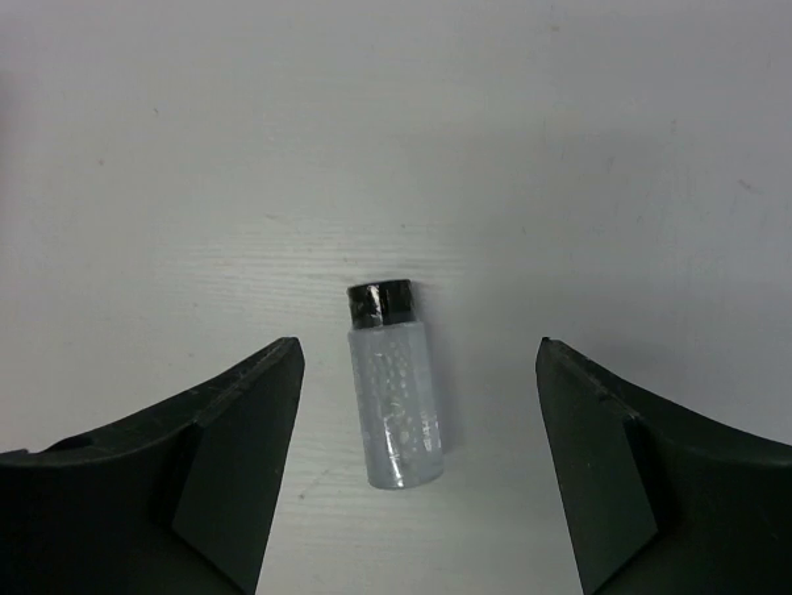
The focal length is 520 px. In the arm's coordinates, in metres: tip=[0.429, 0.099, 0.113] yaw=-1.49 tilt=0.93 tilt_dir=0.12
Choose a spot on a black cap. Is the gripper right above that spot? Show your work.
Black cap: at (382, 304)
Where the gripper would land: (430, 337)
Gap right in the picture ≈ -0.021 m
Gap up in the picture ≈ 0.016 m
Picture right, in the arm's axes = (cos(yaw), sin(yaw)) = (cos(-1.49), sin(-1.49)) = (0.081, -0.997)
Picture up, in the arm's axes = (-sin(yaw), cos(yaw)) = (0.997, 0.081)
Move = gap right × picture right + gap up × picture up = -0.021 × (0.081, -0.997) + 0.016 × (0.997, 0.081) = (0.014, 0.022) m
Goal = tip + move = (0.429, 0.099) + (0.014, 0.022) = (0.443, 0.121) m
Distance to move = √(0.014² + 0.022²) = 0.026 m
Lined up (within 0.02 m)? 0.026 ≥ 0.02, so no
